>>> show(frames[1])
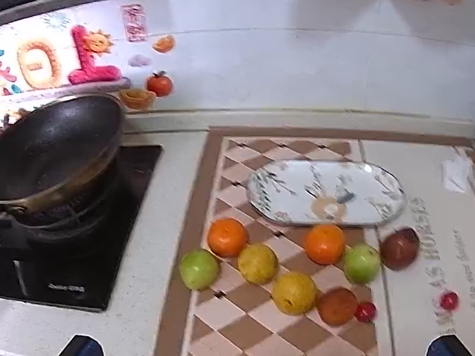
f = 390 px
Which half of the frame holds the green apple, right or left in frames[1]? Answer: right
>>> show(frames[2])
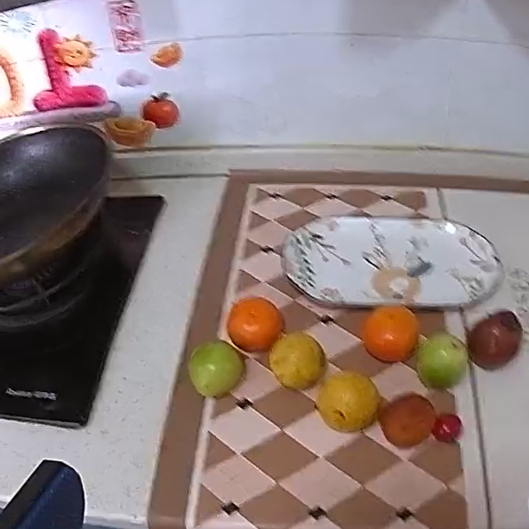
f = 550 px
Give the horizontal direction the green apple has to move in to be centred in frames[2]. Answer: left
